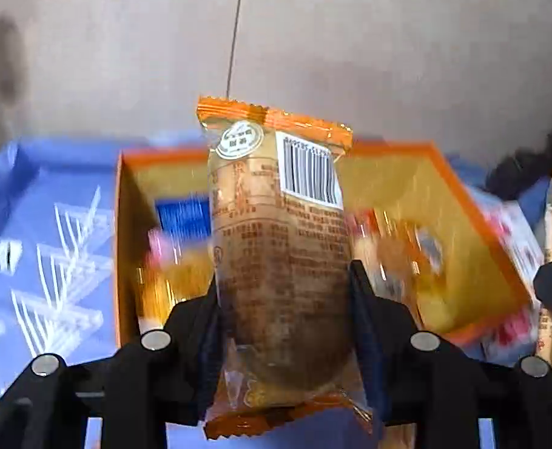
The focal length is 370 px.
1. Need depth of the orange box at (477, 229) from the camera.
about 34.6 cm
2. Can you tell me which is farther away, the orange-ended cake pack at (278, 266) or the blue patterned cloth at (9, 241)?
the blue patterned cloth
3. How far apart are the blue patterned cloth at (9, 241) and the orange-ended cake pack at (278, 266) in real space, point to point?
about 40.5 cm
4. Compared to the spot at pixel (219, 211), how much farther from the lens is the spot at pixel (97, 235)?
about 28.1 cm
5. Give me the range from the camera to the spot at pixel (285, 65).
about 39.8 cm
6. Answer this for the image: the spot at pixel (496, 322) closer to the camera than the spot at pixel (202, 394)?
no
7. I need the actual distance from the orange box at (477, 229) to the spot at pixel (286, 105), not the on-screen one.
about 26.7 cm
